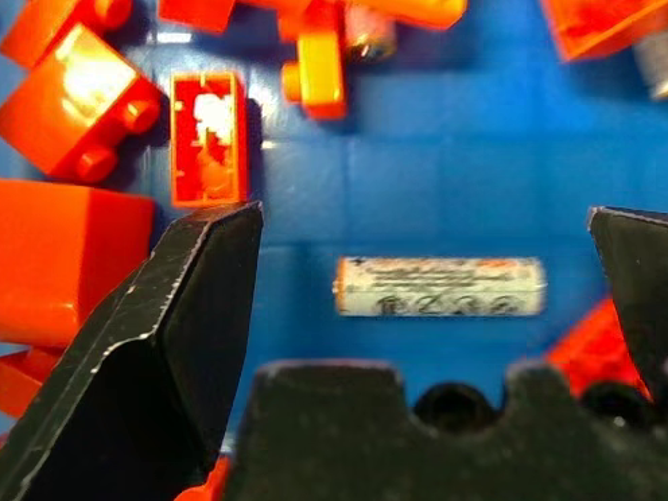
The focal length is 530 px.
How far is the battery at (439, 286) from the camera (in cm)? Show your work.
Real size ≈ 4.7 cm
Opposite edges: (334, 286), (546, 286)
Apparent size = 546 - 334 = 212 px
Distance from the camera = focal length * real size / apparent size = 530 * 4.7 / 212 = 11.8 cm
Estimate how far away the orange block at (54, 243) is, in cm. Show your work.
Real size ≈ 3.0 cm
Opposite edges: (45, 346), (60, 184)
Apparent size = sqrt((60 - 45)^2 + (346 - 184)^2) = 163 px
Distance from the camera = focal length * real size / apparent size = 530 * 3.0 / 163 = 9.8 cm
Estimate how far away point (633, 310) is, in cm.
9.2
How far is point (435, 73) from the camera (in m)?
0.131
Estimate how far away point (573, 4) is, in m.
0.120
